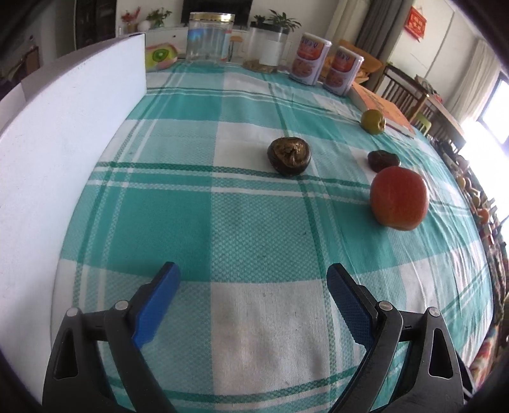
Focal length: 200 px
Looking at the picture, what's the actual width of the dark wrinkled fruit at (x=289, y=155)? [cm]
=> 4.1 cm
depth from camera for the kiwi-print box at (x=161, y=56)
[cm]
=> 25.9 cm
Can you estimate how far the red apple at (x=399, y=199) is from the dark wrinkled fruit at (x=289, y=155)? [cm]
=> 10.9 cm
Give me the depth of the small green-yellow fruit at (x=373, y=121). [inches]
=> 10.6 in
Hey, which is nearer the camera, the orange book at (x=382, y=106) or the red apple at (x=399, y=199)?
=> The red apple
